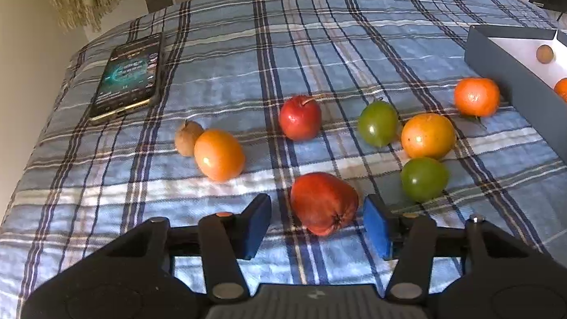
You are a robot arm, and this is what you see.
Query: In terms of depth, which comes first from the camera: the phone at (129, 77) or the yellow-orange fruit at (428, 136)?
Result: The nearer one is the yellow-orange fruit.
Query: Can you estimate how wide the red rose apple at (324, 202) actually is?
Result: About 3.2 cm, judging by the image.
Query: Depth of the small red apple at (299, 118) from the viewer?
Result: Its depth is about 19.8 cm.
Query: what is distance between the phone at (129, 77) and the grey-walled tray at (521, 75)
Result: About 37.9 cm apart.
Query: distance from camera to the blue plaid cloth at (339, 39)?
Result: Around 32.5 cm.
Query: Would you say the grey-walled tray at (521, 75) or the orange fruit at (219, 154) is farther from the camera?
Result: The grey-walled tray lies farther out.
